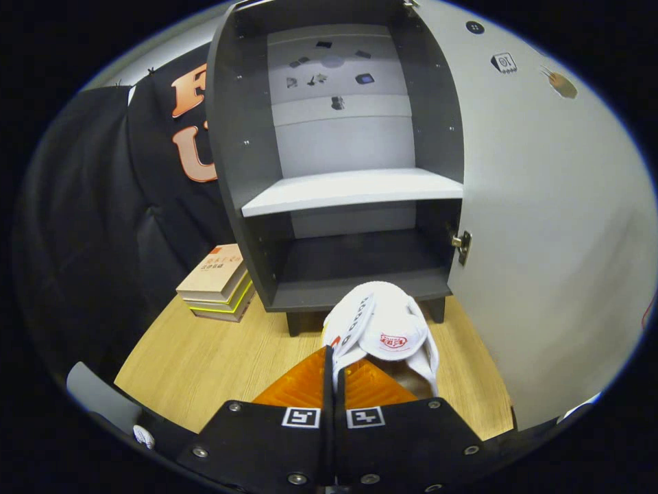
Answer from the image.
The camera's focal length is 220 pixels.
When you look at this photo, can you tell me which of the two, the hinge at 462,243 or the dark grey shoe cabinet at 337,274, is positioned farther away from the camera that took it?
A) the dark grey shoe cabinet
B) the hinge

A

